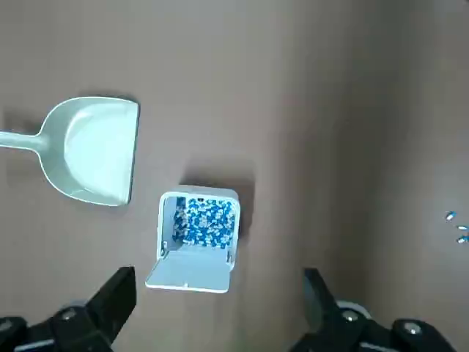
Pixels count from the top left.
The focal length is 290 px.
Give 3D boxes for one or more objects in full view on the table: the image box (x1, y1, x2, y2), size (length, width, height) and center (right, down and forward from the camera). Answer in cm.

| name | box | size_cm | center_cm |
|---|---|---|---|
| white plastic container | [146, 186, 240, 293] | [15.0, 14.5, 22.1] | [-6.8, 9.9, 53.7] |

